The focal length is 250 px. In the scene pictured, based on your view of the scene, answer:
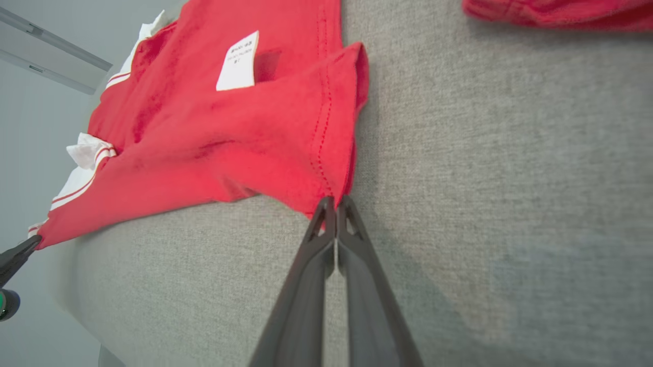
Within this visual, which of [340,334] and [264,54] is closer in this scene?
[340,334]

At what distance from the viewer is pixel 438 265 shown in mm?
89

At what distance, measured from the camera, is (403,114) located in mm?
104

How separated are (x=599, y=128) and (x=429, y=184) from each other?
5.1 cm

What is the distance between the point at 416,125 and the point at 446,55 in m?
0.030

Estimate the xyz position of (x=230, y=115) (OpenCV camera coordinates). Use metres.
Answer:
(-0.055, -0.038, 0.144)

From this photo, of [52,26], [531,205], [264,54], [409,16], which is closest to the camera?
[531,205]

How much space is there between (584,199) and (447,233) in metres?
0.040

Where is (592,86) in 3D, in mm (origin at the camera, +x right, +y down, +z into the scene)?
(82, -30, 74)

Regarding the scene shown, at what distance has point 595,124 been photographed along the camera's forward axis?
72mm

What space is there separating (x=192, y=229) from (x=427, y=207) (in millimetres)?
151

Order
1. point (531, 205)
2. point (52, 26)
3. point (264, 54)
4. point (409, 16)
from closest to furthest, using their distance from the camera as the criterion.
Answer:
point (531, 205)
point (409, 16)
point (264, 54)
point (52, 26)

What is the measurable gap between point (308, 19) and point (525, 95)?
0.114 m

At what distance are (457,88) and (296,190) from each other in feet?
0.258

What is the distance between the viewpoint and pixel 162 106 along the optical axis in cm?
22.2

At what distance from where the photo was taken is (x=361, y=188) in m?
0.108

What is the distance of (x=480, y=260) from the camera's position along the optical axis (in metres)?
0.083

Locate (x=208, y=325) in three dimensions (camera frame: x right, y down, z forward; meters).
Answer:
(-0.071, 0.086, 0.149)

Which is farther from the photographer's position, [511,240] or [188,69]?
[188,69]

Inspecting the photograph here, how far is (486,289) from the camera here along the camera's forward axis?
81 mm

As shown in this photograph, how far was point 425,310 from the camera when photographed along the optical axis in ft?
0.294

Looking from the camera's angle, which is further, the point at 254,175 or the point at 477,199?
the point at 254,175

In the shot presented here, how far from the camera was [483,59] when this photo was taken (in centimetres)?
9.2
